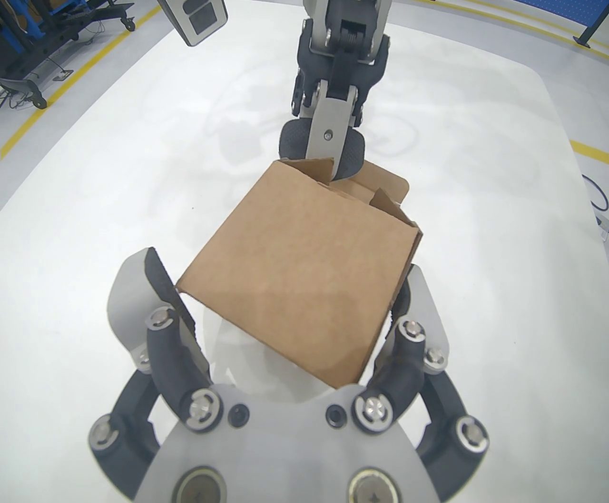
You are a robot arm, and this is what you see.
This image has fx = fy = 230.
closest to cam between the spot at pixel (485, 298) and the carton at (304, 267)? the carton at (304, 267)
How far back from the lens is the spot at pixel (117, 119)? 24.6 centimeters
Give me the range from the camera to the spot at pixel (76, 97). 125.2 centimeters
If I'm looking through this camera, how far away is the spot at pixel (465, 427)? 6.1 centimeters
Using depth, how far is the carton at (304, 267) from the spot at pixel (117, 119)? 29.7 centimeters
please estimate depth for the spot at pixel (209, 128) 24.1 centimeters
